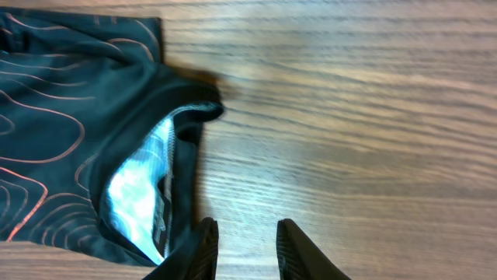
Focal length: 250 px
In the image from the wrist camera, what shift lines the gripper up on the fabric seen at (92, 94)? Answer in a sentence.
Before approaching the fabric, the arm must first move 11.2 cm left and 2.5 cm up.

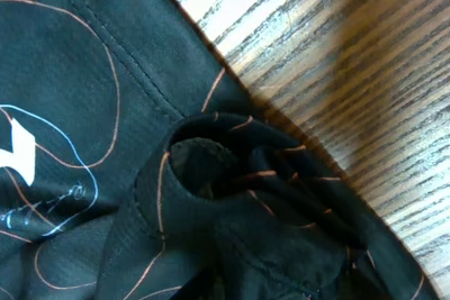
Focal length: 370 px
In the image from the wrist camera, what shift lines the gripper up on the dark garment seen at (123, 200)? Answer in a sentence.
Before approaching the dark garment, the arm must first move 4.5 cm left and 1.5 cm up.

